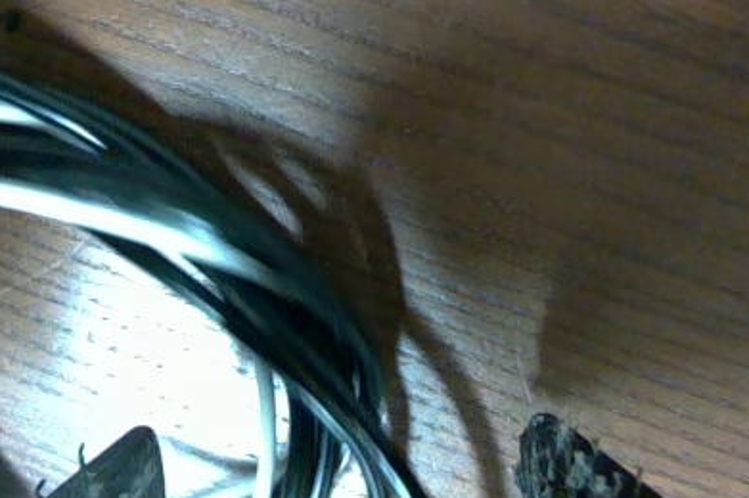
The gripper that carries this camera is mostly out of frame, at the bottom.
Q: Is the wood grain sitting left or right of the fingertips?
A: Right, no doubt.
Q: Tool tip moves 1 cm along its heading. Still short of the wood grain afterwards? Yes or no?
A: yes
